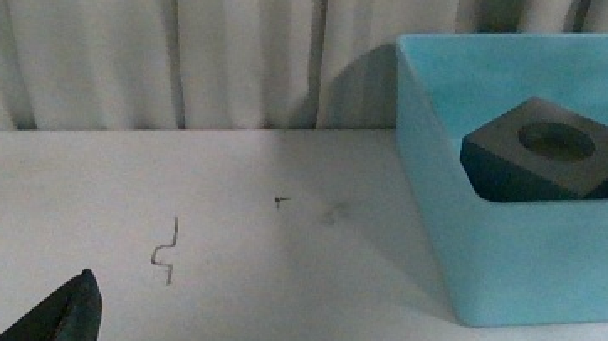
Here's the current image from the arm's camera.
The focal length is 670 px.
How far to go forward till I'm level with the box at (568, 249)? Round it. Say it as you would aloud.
Twenty-two centimetres
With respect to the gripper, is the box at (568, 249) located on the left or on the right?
Right
